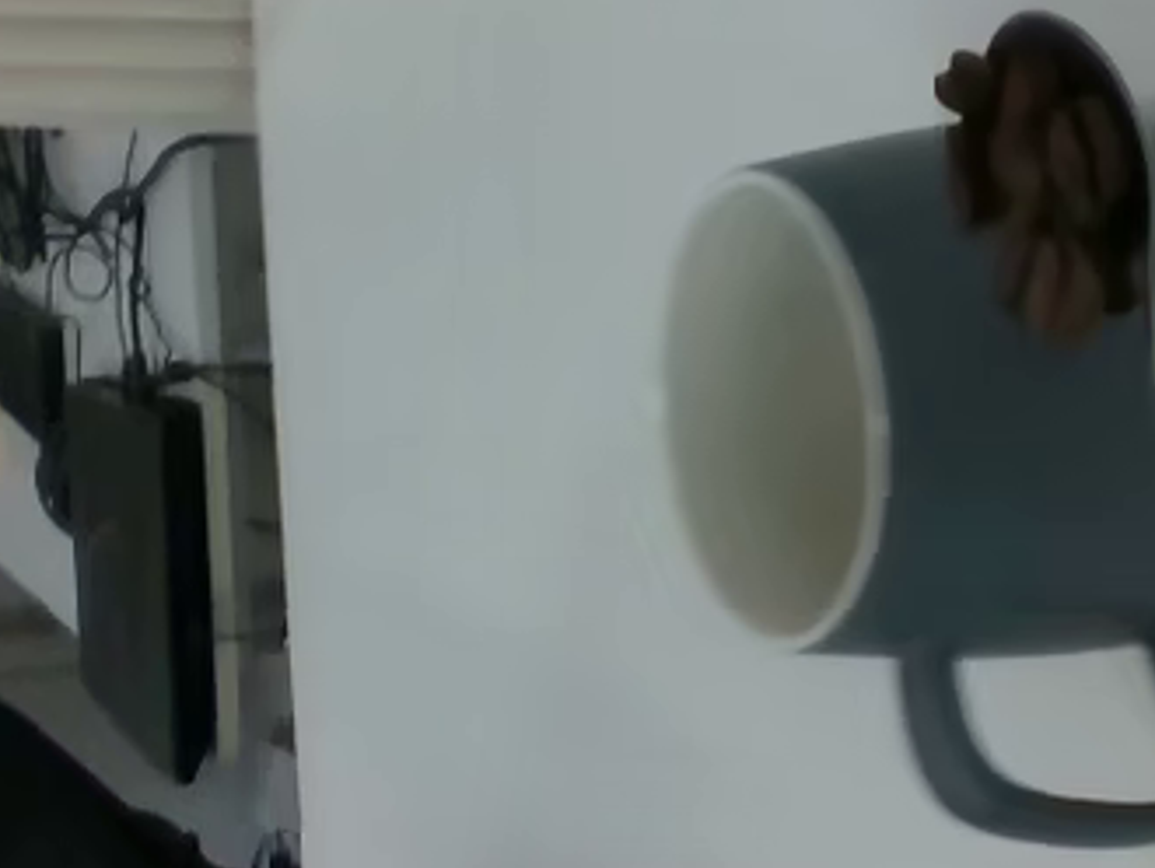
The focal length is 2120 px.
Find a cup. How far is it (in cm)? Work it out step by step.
Location: (922, 484)
Opposite edges: (838, 149), (1034, 839)
Apparent size = √((1034 − 838)² + (839 − 149)²) = 717 px
Real size ≈ 11.2 cm
Depth = focal length × real size ÷ apparent size = 2120 × 11.2 ÷ 717 = 33.1 cm
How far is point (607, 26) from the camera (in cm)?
58.9
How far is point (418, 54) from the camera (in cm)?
73.1
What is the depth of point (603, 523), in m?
0.625
